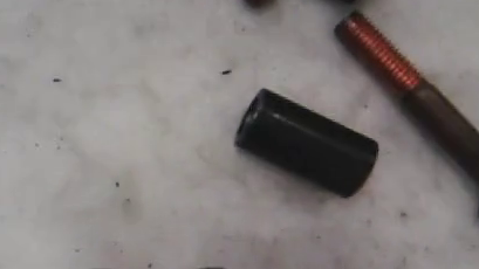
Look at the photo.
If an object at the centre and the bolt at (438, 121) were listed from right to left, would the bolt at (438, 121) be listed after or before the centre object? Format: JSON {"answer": "before"}
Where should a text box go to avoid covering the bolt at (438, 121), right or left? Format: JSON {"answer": "left"}
